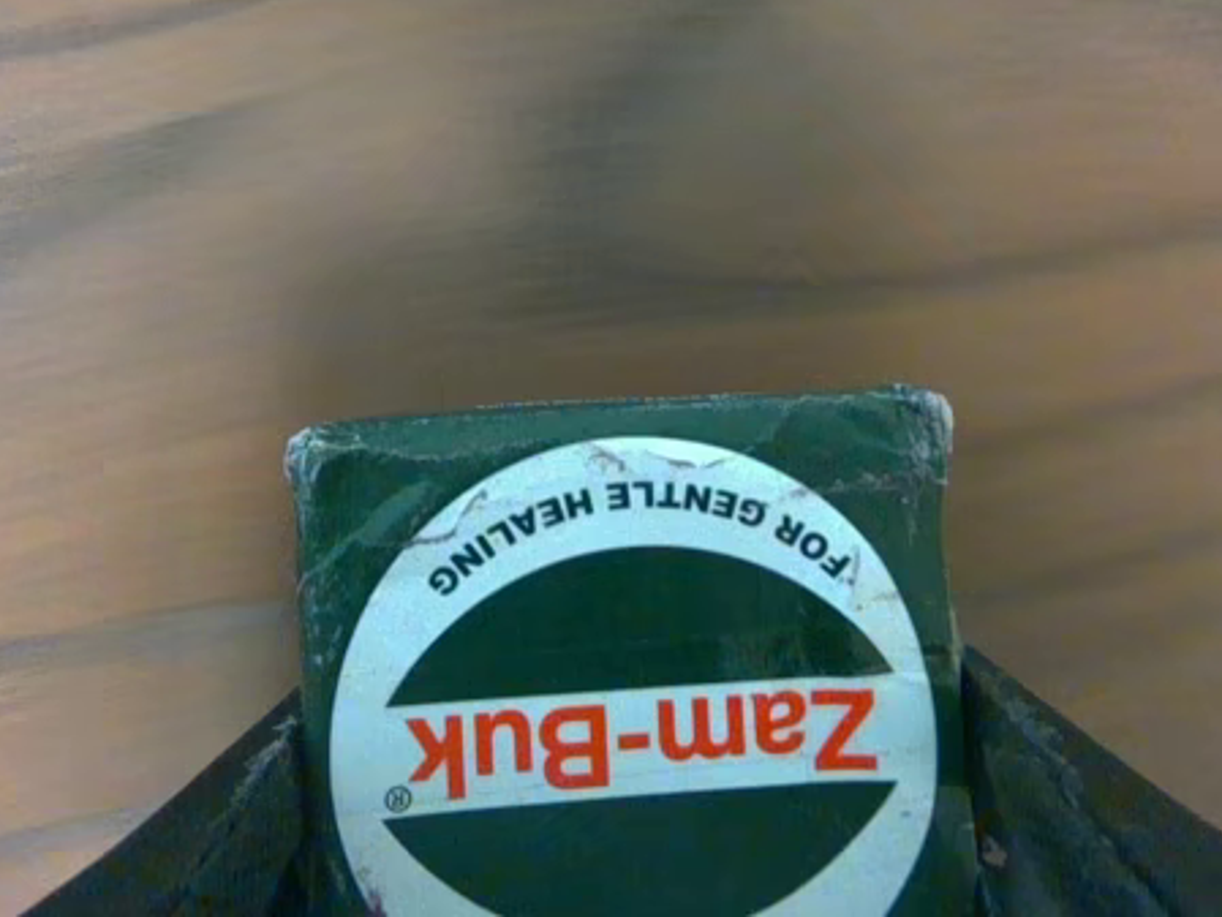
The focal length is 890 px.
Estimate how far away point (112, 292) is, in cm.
10.6
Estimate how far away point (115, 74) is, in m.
0.108
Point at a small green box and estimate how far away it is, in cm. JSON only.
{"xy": [630, 613], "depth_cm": 7.4}
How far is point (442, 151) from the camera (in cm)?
10.9
